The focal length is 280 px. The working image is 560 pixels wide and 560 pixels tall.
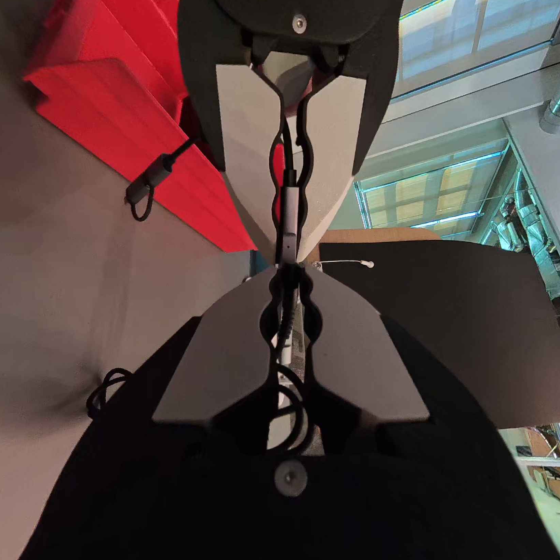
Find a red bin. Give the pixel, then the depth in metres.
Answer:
[108, 82], 0.203 metres

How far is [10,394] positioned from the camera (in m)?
0.189

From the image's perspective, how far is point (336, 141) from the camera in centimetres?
13.1

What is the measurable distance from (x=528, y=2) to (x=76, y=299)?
384.8cm

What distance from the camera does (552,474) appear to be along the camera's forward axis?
3302 millimetres

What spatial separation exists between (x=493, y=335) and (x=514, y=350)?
4.0 cm

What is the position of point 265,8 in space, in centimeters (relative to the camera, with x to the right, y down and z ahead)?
(-0.4, -10.1, 10.5)

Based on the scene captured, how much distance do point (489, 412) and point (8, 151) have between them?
1.891 ft

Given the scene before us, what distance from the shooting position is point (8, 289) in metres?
0.198

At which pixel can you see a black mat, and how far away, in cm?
(446,331), 40.2 cm

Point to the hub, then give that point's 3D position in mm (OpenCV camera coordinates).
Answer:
(289, 213), at (6, -34, 140)

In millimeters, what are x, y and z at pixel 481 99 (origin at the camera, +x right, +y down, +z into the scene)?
(2129, -1891, 2793)

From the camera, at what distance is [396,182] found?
13.805ft

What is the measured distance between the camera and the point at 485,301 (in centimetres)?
43.0

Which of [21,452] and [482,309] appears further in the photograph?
[482,309]

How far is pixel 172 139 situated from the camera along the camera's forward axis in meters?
0.244

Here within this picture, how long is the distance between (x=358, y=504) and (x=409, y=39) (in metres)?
3.533

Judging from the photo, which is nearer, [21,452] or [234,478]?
[234,478]

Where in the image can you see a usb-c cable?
[286,290]

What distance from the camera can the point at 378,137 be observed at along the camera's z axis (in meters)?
3.157
